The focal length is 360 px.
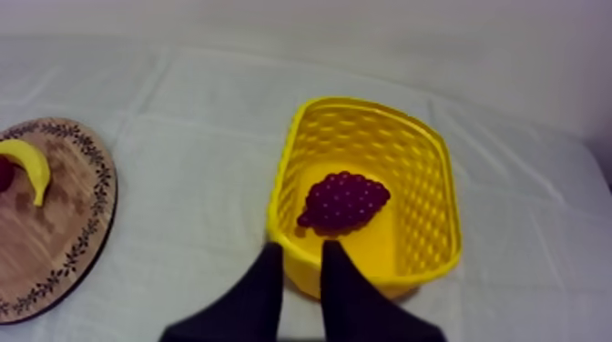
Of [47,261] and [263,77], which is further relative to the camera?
[263,77]

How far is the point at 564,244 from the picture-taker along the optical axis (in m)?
0.45

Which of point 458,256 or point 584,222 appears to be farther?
point 584,222

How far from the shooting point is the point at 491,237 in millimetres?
435

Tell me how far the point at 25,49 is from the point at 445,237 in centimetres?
81.3

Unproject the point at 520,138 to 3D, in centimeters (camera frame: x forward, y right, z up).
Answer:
(59.4, 39.0, 6.4)

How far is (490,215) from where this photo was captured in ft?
1.51

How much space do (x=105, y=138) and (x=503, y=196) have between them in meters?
0.59

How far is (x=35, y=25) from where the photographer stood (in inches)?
20.93

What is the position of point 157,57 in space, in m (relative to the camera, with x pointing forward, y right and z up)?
(0.548, -0.276, 0.199)

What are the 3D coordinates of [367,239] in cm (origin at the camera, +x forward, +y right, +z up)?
(40.4, 6.0, -7.8)

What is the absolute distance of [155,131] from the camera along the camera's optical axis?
453 mm

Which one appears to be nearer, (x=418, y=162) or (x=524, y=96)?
(x=418, y=162)

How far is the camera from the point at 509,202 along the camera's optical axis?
0.48m

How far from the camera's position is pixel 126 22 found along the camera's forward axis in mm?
545

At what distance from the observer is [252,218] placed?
0.40 m

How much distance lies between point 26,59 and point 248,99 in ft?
1.58

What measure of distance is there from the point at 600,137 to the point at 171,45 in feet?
3.13

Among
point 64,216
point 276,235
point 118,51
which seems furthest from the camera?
point 118,51

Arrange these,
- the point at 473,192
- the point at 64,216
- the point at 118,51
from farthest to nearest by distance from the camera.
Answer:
the point at 118,51, the point at 473,192, the point at 64,216

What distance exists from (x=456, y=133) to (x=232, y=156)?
36.6 cm

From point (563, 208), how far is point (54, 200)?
0.76m

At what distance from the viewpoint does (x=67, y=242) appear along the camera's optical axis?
0.32m
